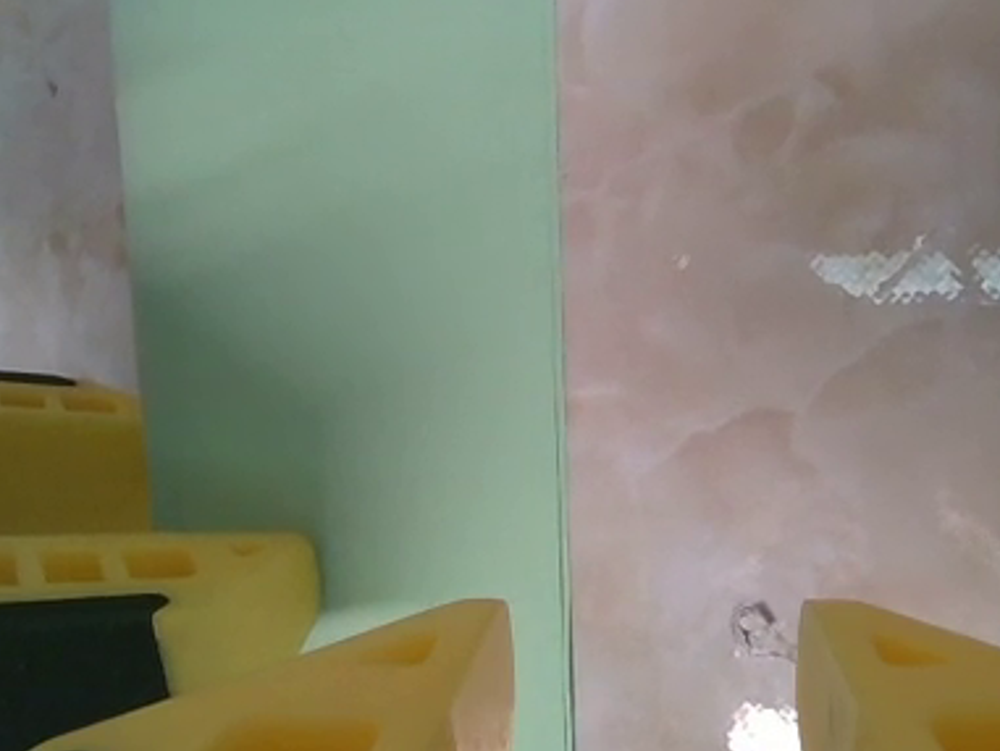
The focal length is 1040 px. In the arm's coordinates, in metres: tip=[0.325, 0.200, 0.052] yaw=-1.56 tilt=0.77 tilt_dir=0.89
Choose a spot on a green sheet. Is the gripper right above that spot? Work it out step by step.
Green sheet: pixel (339, 95)
Where the gripper would land: (866, 543)
Error right in the image ≈ -0.097 m
Error up in the image ≈ 0.064 m
Image right, in the arm's axes = (cos(yaw), sin(yaw)) = (cos(-1.56), sin(-1.56)) = (0.011, -1.000)
Image up, in the arm's axes = (-sin(yaw), cos(yaw)) = (1.000, 0.011)
Move = error right × image right + error up × image up = -0.097 × (0.011, -1.000) + 0.064 × (1.000, 0.011) = (0.063, 0.098) m
Goal = tip + move = (0.325, 0.200) + (0.063, 0.098) = (0.388, 0.298) m
Length of the move = √(0.063² + 0.098²) = 0.117 m
Lined up (within 0.02 m)? 0.117 ≥ 0.02, so no
